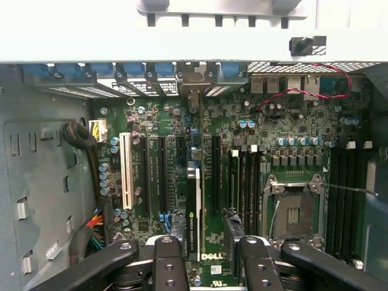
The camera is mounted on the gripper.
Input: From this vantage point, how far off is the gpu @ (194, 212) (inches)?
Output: 8 inches.
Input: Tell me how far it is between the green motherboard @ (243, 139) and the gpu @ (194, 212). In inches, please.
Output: 4 inches.
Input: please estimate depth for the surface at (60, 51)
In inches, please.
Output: 5 inches.
